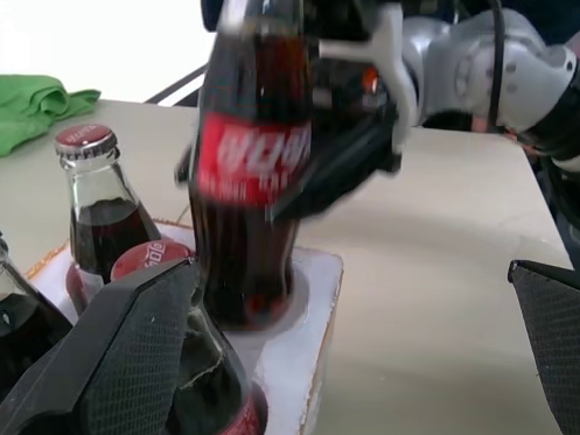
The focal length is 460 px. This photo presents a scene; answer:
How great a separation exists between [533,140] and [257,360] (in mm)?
226

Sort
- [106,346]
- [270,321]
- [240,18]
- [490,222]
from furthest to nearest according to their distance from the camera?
[490,222] → [270,321] → [240,18] → [106,346]

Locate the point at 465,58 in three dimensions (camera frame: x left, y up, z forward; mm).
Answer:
(-105, 96, 278)

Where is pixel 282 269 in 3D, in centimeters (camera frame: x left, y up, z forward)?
(0.3, -2.6, 23.3)

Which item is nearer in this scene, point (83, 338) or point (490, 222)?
point (83, 338)

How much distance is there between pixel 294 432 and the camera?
0.195 m

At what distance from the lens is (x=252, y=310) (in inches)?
9.27

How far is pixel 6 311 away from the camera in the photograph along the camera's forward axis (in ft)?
0.596

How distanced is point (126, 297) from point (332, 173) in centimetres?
13.5

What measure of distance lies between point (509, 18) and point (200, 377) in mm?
264

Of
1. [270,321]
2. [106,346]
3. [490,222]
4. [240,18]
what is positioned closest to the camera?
[106,346]

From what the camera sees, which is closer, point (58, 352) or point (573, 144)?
point (58, 352)

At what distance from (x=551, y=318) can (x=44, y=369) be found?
8.5 centimetres

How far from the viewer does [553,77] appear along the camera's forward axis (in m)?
0.271

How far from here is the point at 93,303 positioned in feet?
0.242

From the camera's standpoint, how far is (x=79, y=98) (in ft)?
2.420

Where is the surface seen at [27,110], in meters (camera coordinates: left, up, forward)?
(0.375, 0.153, 0.683)

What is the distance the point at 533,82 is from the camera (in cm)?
27.3

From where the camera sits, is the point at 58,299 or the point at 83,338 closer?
the point at 83,338

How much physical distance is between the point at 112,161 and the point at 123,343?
0.620ft

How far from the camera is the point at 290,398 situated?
209 mm

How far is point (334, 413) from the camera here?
0.307 meters

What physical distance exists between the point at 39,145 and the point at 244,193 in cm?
57.0
